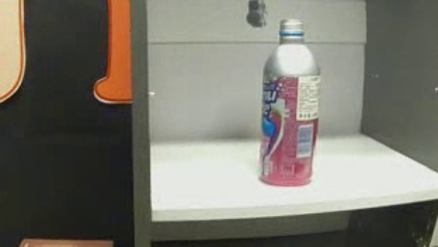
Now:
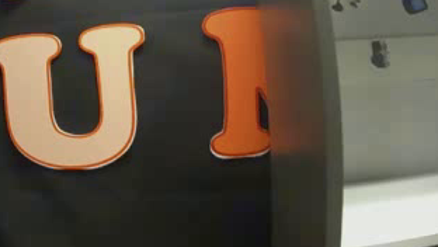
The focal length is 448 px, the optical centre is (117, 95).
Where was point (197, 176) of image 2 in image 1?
[80, 118]
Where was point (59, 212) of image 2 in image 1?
out of view
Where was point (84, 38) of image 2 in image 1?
out of view
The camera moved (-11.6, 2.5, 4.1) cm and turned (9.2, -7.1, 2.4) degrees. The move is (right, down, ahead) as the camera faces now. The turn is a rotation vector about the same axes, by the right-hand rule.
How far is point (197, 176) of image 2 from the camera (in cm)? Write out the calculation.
Same point in image 1: (80, 118)
Lens distortion: too large to triangulate
Depth by eye ≈ 85.8 cm
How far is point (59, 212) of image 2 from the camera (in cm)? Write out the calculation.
Same point in image 1: out of view, so can't triangulate
Depth by eye ≈ 92.9 cm
